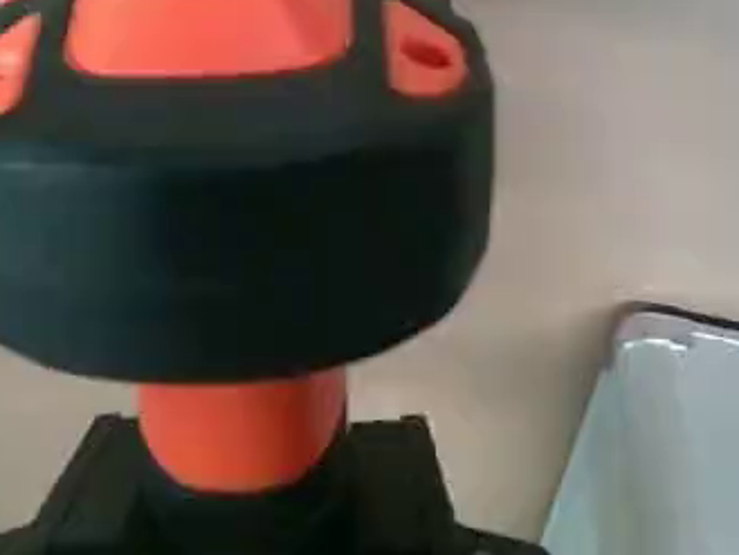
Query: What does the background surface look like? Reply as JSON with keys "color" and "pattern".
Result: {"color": "beige", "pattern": "plain"}
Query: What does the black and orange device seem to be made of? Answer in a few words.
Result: Probably plastic
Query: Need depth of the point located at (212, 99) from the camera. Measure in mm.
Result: roughly 76 millimeters
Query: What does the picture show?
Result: A close-up of a black and orange device, with part of a pale, shiny, round-cornered object to the right on a plain beige surface.
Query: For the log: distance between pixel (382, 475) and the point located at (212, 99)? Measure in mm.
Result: roughly 69 millimeters
